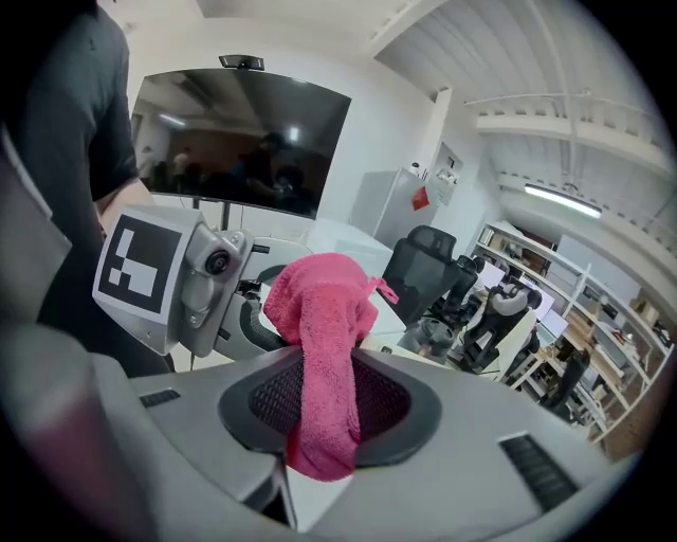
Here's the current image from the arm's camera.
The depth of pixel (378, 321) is 0.637 m.
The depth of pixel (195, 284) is 0.088 m.
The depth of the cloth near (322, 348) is 0.085 m.
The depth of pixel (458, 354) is 1.520 m.
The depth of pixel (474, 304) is 1.763 m.
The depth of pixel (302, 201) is 0.806 m.
